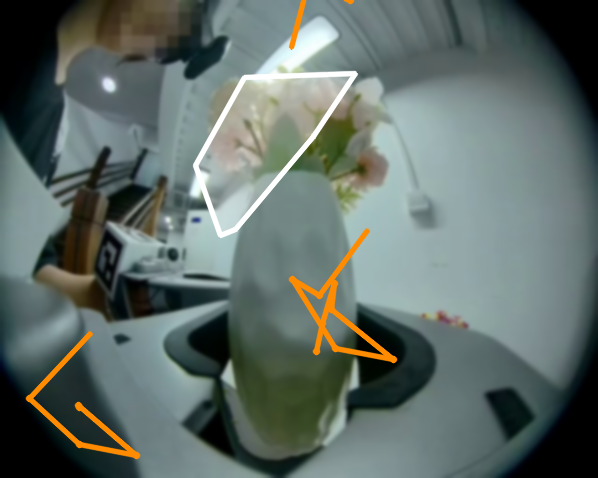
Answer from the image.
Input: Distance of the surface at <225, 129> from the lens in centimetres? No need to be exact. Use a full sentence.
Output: The surface at <225, 129> has a depth from the camera of 8 centimeters.
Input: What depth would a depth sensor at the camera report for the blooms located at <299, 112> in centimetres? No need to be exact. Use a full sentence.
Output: The blooms located at <299, 112> lie at roughly 7 centimeters from the camera.
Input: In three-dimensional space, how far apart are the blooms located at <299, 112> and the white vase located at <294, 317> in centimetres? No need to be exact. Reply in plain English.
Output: Straight-line distance, the blooms located at <299, 112> to the white vase located at <294, 317>: 12 centimeters.
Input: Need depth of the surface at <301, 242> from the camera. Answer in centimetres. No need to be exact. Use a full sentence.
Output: From the viewpoint of this photo, the surface at <301, 242> is 7 centimeters away.
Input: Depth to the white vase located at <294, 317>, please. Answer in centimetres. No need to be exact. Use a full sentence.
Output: The camera sees the white vase located at <294, 317> at a depth of 6 centimeters.
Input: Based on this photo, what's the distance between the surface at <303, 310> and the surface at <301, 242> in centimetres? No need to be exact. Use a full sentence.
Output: distance from the surface at <303, 310> to the surface at <301, 242> is roughly 3 centimeters
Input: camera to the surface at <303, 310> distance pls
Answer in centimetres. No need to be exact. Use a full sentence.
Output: The surface at <303, 310> sits 6 centimeters from the camera.
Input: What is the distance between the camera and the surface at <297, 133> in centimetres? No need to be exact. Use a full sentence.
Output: The surface at <297, 133> appears at a camera distance of 7 centimeters.
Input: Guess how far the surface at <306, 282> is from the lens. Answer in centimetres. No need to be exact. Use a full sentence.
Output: In camera coordinates, the surface at <306, 282> has a depth of 7 centimeters.
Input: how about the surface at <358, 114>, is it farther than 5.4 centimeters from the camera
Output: Yep.
